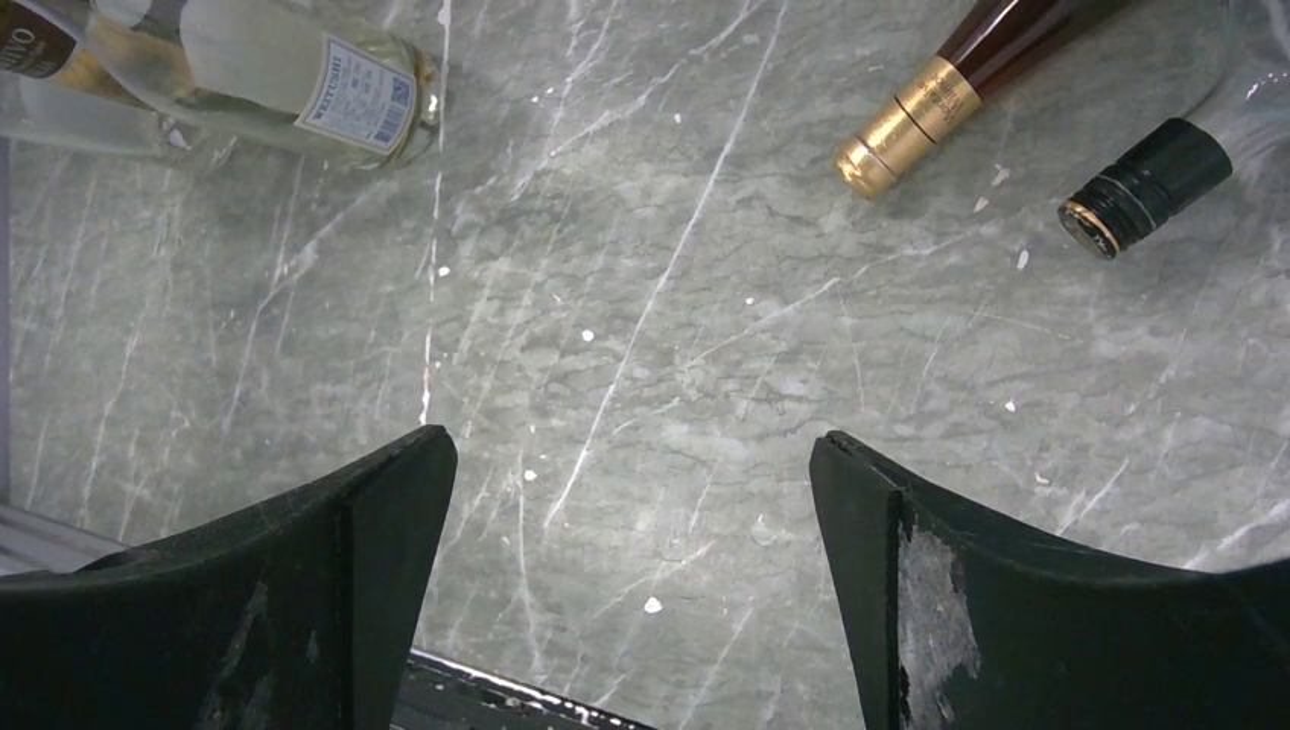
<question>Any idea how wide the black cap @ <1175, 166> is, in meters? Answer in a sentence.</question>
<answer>The black cap @ <1175, 166> has a width of 0.03 m.</answer>
